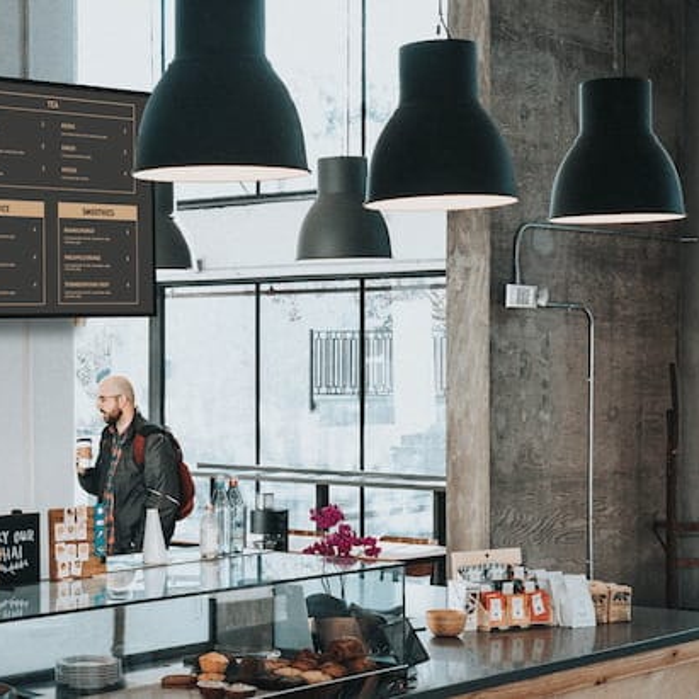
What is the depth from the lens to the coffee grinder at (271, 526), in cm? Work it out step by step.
Edges: (269, 492), (269, 550)
Actual size across the line of sight ~ 27.2 cm
Apparent size = 550 - 492 = 58 px
Focal length ~ 1640 px
Distance = focal length * actual size / apparent size = 1640 * 27.2 / 58 = 769.1 cm
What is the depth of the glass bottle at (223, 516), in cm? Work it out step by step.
Edges: (219, 480), (226, 553)
Actual size across the line of sight ~ 21.4 cm
Apparent size = sqrt((226 - 219)**2 + (553 - 480)**2) = 73 px
Distance = focal length * actual size / apparent size = 1640 * 21.4 / 73 = 480.8 cm
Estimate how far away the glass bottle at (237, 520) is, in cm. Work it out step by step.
Edges: (236, 477), (238, 553)
Actual size across the line of sight ~ 22.7 cm
Apparent size = sqrt((238 - 236)**2 + (553 - 477)**2) = 76 px
Distance = focal length * actual size / apparent size = 1640 * 22.7 / 76 = 489.8 cm
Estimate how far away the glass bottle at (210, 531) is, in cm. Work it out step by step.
Edges: (211, 503), (209, 559)
Actual size across the line of sight ~ 16.2 cm
Apparent size = sqrt((211 - 209)**2 + (559 - 503)**2) = 56 px
Distance = focal length * actual size / apparent size = 1640 * 16.2 / 56 = 474.4 cm
